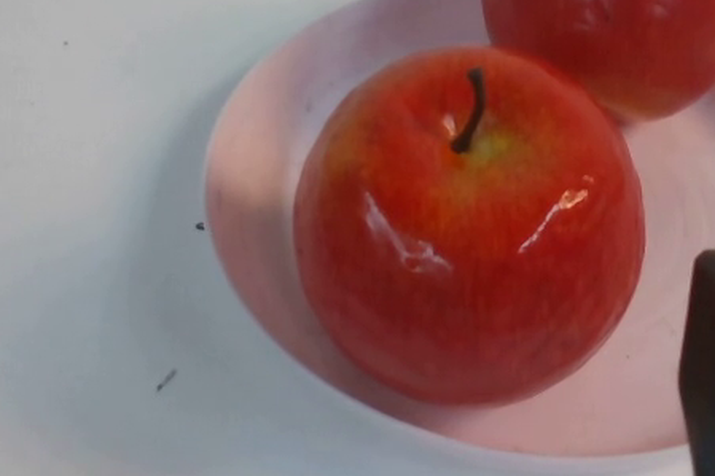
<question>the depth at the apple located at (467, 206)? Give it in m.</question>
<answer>The apple located at (467, 206) sits 0.189 m from the camera.</answer>
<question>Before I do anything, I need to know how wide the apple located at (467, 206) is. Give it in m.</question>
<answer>To fit around the apple located at (467, 206), the fingers should spread 0.077 m.</answer>
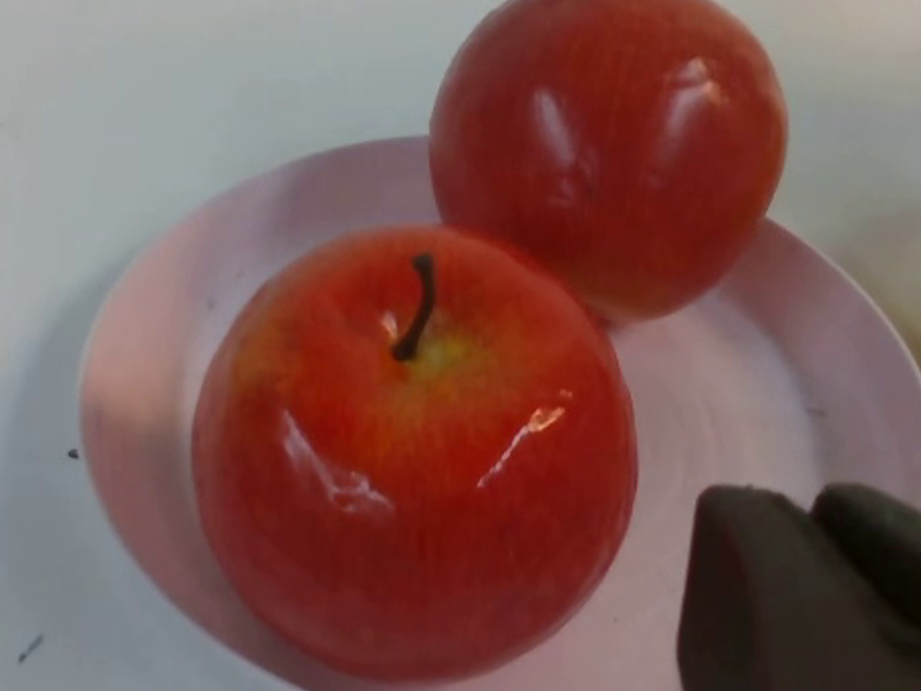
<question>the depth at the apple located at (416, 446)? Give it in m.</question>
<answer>The apple located at (416, 446) sits 0.188 m from the camera.</answer>
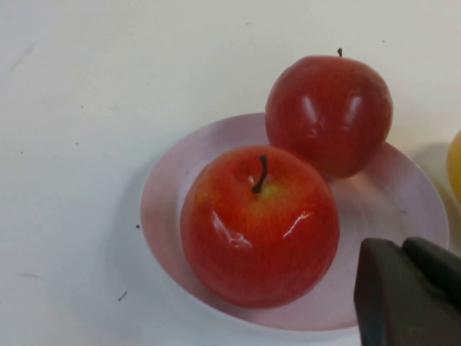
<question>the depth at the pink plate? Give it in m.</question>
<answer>The pink plate sits 0.289 m from the camera.</answer>
